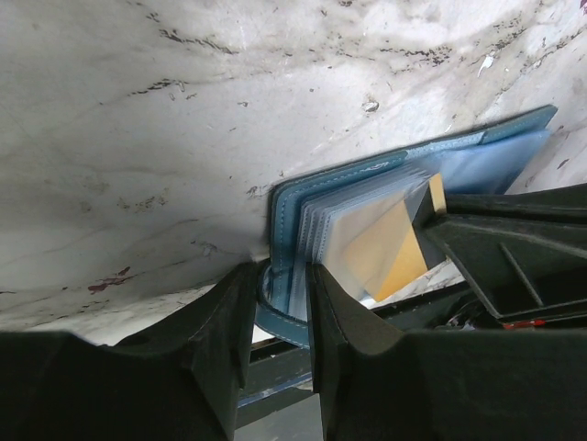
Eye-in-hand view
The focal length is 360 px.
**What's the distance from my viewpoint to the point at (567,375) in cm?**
Somewhere near 3.1 cm.

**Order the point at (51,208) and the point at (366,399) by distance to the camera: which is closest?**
It looks like the point at (366,399) is nearer.

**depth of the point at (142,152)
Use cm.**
It's roughly 9.0 cm from the lens.

